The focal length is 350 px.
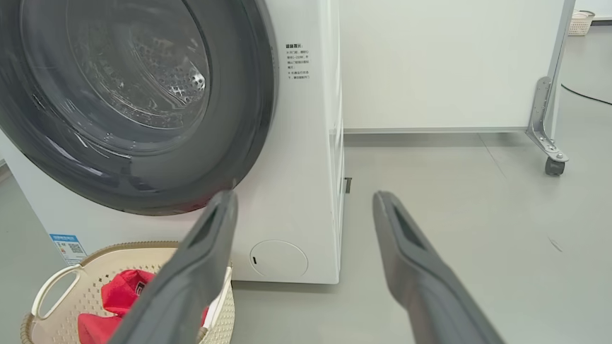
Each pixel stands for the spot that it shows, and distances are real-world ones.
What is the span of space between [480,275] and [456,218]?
174 mm

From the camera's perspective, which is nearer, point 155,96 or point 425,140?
point 155,96

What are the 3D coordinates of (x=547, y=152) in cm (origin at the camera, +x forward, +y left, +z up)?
(94.2, -64.0, 5.3)

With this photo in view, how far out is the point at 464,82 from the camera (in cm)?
99.6

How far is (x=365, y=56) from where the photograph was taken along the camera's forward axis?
99.2cm

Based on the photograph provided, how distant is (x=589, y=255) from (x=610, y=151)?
20.96 inches

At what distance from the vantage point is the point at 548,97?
0.98 metres

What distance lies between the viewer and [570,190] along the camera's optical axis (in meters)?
0.88

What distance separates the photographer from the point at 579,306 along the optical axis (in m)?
0.59

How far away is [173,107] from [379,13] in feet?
2.14

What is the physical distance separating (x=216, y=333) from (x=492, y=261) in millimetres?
540

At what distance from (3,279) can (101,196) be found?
47.1cm

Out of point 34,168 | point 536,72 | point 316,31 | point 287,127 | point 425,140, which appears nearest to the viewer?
point 316,31

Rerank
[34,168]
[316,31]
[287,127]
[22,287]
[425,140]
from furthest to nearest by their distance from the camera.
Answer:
[425,140] > [22,287] > [34,168] > [287,127] > [316,31]

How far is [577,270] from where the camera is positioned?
0.66 metres

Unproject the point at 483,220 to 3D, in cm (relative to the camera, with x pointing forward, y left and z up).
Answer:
(81.0, -40.2, -11.0)

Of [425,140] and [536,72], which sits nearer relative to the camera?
[536,72]

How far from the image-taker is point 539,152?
1058 millimetres

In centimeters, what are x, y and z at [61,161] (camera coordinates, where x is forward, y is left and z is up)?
(51.7, 37.9, 1.6)

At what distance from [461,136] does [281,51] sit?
0.95 meters

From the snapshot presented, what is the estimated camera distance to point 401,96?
3.425 feet

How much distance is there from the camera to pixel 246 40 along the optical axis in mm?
383
